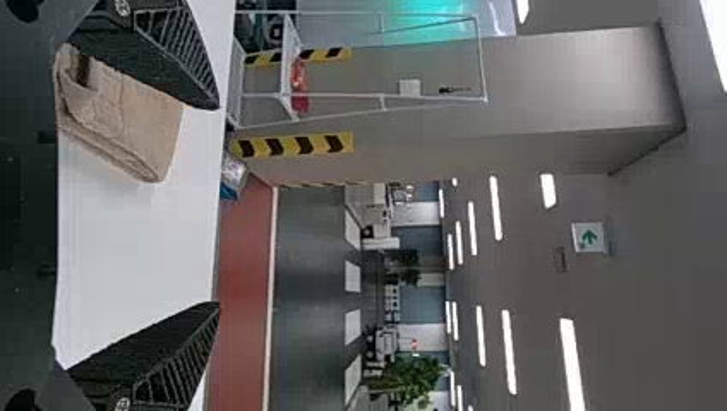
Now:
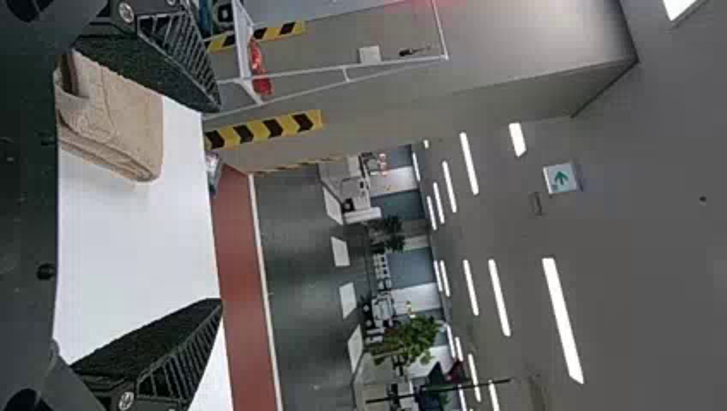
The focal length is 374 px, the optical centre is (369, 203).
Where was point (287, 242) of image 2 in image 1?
[300, 259]
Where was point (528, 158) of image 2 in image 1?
[557, 211]
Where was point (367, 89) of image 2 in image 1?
[402, 121]
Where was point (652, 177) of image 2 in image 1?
[690, 251]
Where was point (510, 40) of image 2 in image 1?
[552, 91]
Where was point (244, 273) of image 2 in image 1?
[252, 284]
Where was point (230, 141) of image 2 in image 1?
[260, 152]
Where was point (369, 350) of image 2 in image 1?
[366, 383]
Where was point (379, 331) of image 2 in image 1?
[379, 365]
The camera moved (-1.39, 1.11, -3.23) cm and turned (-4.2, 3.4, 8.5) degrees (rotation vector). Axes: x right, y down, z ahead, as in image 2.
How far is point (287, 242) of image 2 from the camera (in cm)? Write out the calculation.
In image 1: (300, 259)
Lens distortion: small
With the camera's turn undone = (300, 259) rotated by (4.2, -3.4, -8.5) degrees = (285, 243)
Shift in x = 285 - 287 = -2 px, too small to triangulate
Depth ≈ 413.8 cm
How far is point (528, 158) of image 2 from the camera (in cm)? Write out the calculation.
In image 1: (557, 211)
Lens distortion: small
With the camera's turn undone = (557, 211) rotated by (4.2, -3.4, -8.5) degrees = (528, 158)
Shift in x = 528 - 528 = 0 px, too small to triangulate
Depth ≈ 400.4 cm
